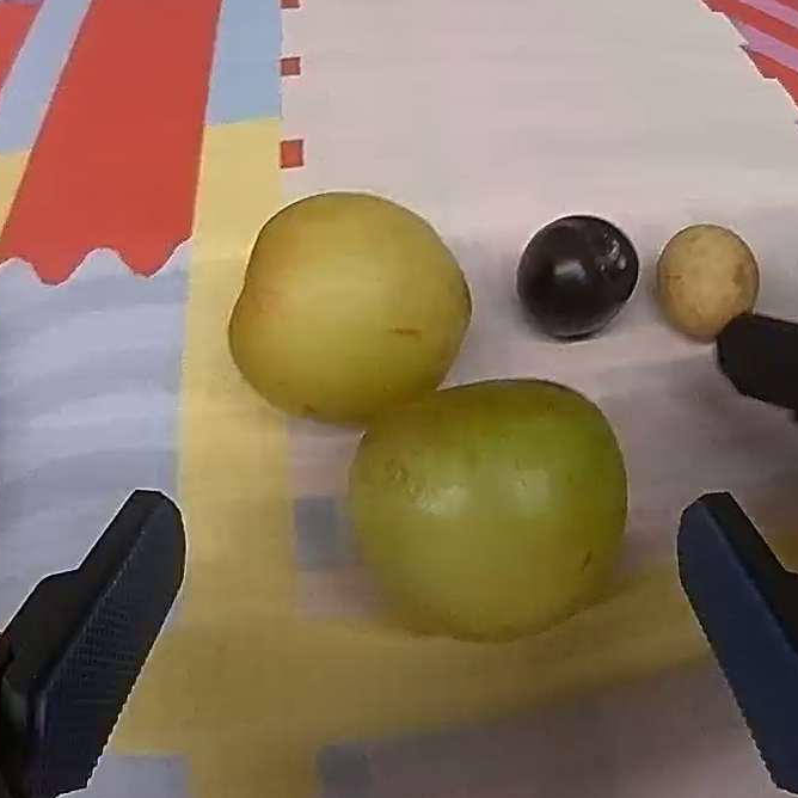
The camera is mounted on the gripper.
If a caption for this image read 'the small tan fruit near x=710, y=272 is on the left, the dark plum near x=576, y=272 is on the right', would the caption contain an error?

yes

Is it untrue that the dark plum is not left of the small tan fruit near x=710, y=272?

yes

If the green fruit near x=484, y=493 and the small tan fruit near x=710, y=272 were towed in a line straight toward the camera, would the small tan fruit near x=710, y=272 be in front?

no

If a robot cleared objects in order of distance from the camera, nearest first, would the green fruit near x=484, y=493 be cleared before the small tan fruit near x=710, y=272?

yes

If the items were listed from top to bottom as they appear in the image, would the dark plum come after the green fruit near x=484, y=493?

no

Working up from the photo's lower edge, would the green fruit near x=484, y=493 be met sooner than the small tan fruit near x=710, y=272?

yes

